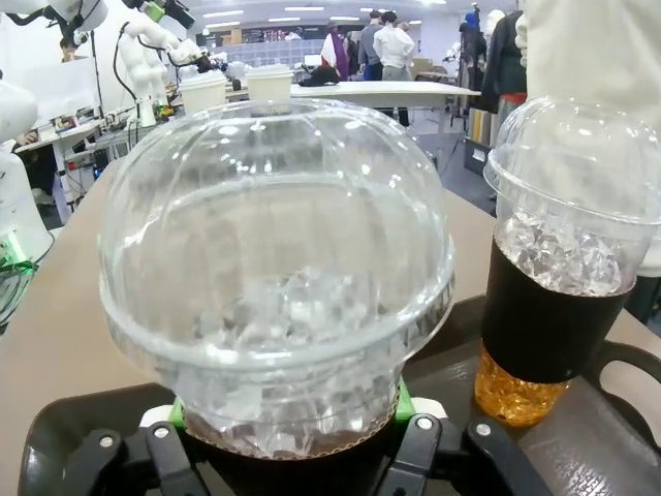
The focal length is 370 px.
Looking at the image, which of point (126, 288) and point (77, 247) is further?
point (77, 247)

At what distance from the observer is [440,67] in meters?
5.976

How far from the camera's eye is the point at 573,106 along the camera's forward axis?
0.119m

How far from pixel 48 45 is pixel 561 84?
386.0 cm

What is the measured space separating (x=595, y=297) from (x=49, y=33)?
4004 millimetres

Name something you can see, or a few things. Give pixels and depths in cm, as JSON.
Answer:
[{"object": "dome lid", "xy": [277, 273], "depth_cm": 7.9}]

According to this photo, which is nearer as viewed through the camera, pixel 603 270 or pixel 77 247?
pixel 603 270

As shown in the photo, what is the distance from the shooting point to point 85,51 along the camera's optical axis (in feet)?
6.717

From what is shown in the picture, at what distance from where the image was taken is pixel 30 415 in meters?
0.198

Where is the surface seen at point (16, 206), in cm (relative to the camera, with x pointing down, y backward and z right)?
(-11.4, -60.5, -69.2)

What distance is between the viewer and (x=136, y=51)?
1.899m

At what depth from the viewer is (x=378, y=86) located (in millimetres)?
2054

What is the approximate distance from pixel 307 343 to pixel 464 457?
5.5 cm

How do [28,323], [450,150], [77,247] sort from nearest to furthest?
1. [28,323]
2. [77,247]
3. [450,150]

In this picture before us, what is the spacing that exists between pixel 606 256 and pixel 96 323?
0.374 m

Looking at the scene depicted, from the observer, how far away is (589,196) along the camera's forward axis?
0.108 meters

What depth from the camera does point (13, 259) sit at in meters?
0.618

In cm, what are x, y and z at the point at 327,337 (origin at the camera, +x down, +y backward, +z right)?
(1.7, -7.7, -0.1)
